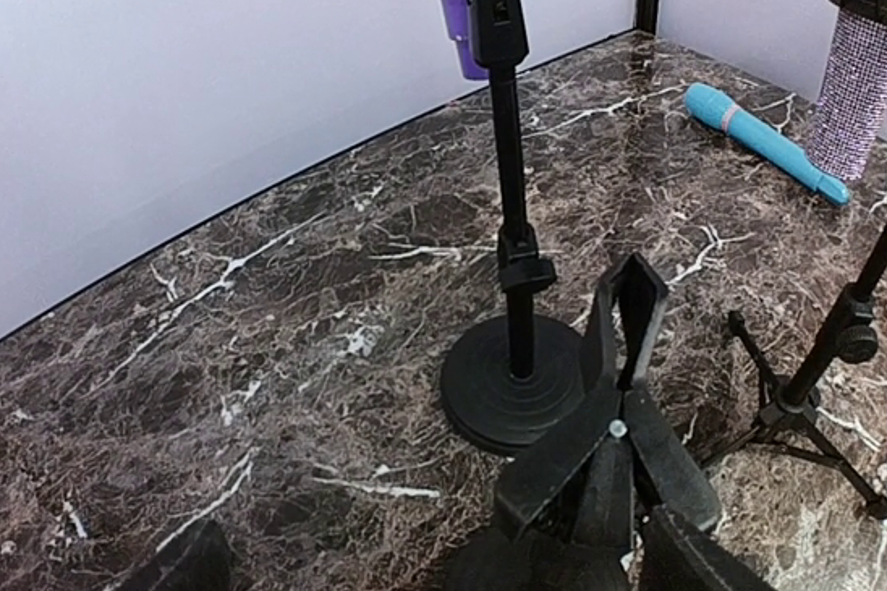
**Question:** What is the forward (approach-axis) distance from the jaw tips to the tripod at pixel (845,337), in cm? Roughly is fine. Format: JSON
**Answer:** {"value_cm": 11}

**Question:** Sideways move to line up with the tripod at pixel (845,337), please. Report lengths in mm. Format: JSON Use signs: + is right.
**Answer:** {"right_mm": 193}

